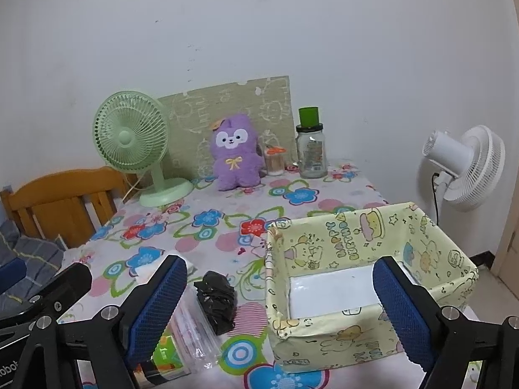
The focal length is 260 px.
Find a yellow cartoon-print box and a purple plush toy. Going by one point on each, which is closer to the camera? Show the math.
Yellow cartoon-print box: at (328, 242), depth ≈ 31.8 cm
Purple plush toy: at (238, 165), depth ≈ 67.5 cm
Compare the depths: 31.8 < 67.5
Closer: yellow cartoon-print box
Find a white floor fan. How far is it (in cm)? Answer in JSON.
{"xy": [471, 161], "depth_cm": 62.2}
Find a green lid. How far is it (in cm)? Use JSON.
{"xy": [307, 113], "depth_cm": 63.7}
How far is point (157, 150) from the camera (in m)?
0.59
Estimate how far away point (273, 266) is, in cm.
24.2
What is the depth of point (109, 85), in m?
0.68
